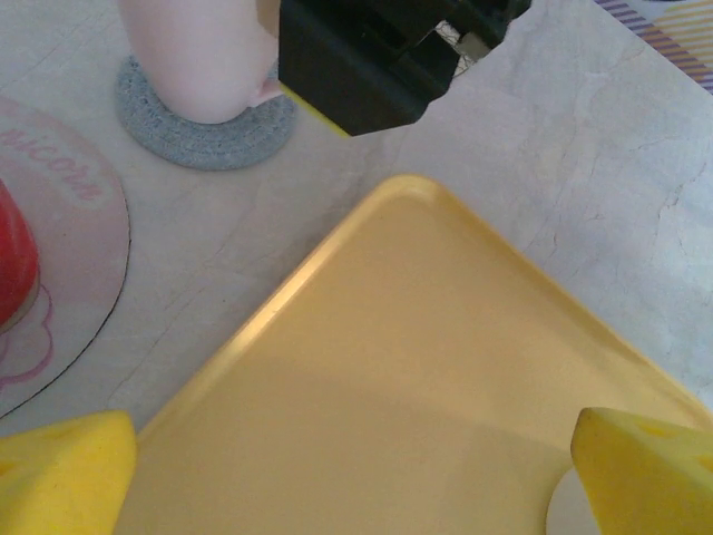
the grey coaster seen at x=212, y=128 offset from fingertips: Left: 80 mm, then up: 35 mm, then forward: 194 mm
